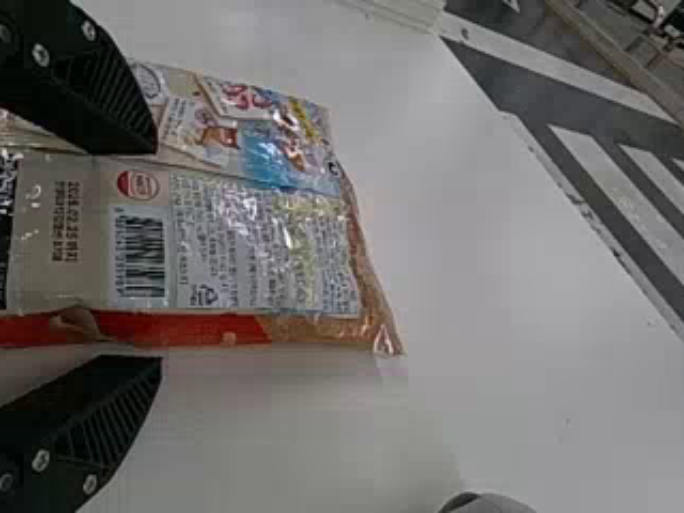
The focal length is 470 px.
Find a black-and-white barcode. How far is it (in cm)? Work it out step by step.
Position in the image: (140, 255)
Endpoints: (141, 216), (141, 298)
Size in the image = 298 - 216 = 82 px
Real size ~ 3.1 cm
Distance = focal length * real size / size in the image = 470 * 3.1 / 82 = 17.8 cm
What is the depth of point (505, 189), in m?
0.439
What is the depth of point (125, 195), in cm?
17.6
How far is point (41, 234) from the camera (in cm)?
15.6
